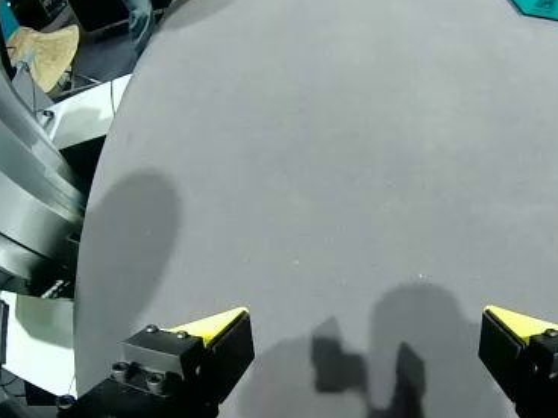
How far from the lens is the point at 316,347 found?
8.98 inches

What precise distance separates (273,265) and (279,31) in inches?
12.39

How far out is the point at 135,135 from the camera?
36.9 cm

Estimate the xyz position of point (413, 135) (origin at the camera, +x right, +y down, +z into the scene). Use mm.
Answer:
(125, -71, 281)

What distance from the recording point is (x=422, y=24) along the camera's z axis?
348mm

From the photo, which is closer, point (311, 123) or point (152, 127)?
point (311, 123)

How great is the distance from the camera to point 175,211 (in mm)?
308

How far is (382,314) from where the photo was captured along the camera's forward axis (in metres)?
0.226

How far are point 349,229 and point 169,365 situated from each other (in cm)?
20.6

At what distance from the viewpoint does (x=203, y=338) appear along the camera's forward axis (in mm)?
93

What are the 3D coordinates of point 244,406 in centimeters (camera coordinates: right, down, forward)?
(-3.7, 15.4, 22.1)

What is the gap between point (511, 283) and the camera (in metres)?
0.204

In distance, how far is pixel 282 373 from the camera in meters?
0.226

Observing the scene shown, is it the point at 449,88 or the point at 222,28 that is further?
the point at 222,28

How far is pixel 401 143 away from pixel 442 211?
7.8 centimetres

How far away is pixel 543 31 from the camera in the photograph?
30.7cm

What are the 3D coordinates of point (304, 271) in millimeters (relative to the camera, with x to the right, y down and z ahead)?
(19, 50, 254)

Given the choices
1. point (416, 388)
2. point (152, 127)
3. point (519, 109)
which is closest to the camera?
point (416, 388)

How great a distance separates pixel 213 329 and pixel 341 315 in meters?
0.155

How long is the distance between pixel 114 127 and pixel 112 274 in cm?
20.0

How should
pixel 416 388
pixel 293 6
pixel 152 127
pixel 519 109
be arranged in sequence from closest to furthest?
pixel 416 388
pixel 519 109
pixel 152 127
pixel 293 6

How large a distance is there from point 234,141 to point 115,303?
0.204 m

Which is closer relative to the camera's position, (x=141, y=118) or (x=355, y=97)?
(x=355, y=97)
